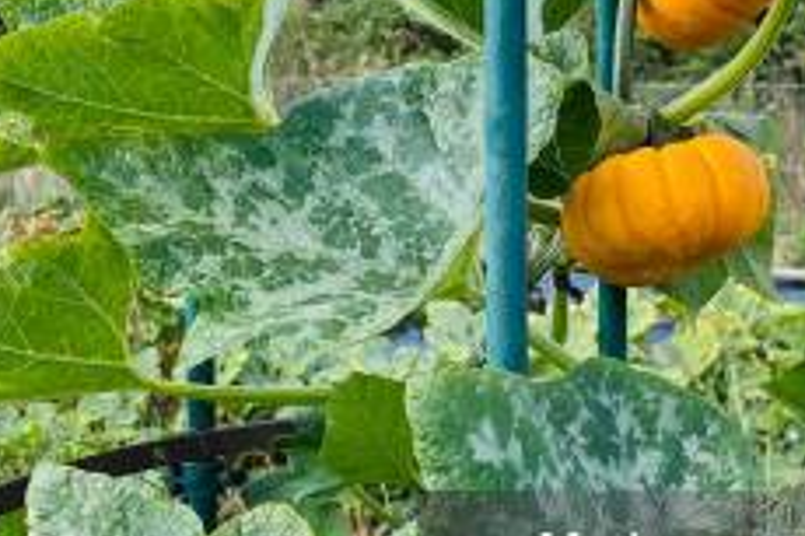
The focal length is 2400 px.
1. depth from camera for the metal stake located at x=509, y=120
~91.8 centimetres
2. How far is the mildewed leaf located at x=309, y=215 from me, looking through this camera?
~105.5 centimetres
